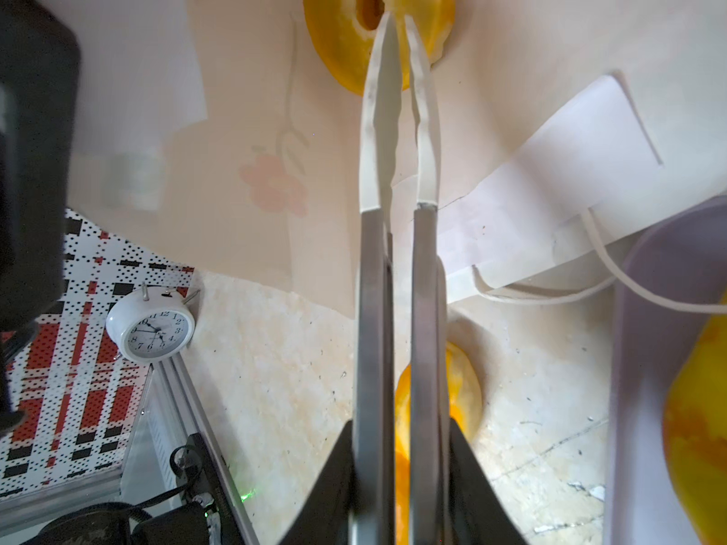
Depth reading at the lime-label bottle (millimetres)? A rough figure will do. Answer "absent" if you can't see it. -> absent
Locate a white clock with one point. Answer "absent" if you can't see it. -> column 151, row 331
